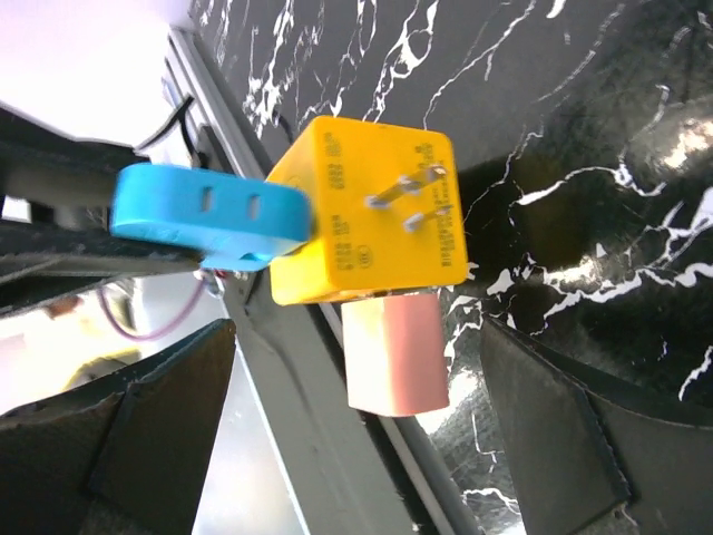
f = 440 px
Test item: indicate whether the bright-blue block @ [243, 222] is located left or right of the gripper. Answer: left
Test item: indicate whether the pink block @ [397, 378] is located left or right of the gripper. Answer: right
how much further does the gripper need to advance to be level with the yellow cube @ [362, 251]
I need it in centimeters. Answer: 1.6 centimeters
